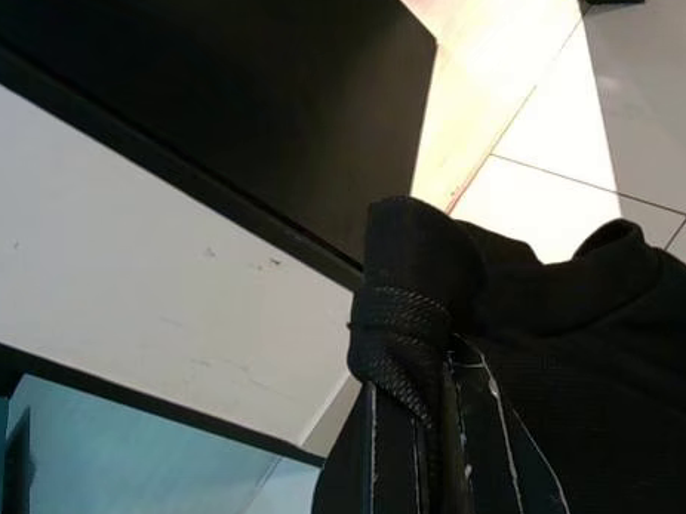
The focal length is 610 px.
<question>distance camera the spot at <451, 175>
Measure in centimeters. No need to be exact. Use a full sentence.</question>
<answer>In camera coordinates, the spot at <451, 175> has a depth of 132 centimeters.</answer>
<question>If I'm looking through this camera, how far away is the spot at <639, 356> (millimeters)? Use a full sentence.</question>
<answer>The spot at <639, 356> lies at roughly 135 millimeters from the camera.</answer>
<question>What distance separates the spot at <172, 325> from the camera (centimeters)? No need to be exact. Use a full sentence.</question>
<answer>The spot at <172, 325> is at a depth of 98 centimeters.</answer>
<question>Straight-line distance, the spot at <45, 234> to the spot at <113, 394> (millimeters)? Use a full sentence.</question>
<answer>The distance from the spot at <45, 234> to the spot at <113, 394> is 277 millimeters.</answer>
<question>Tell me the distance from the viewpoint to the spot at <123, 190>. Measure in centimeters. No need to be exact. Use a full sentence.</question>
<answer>The distance between the lens and the spot at <123, 190> is 89 centimeters.</answer>
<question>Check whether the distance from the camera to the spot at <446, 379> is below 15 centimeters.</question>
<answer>yes</answer>
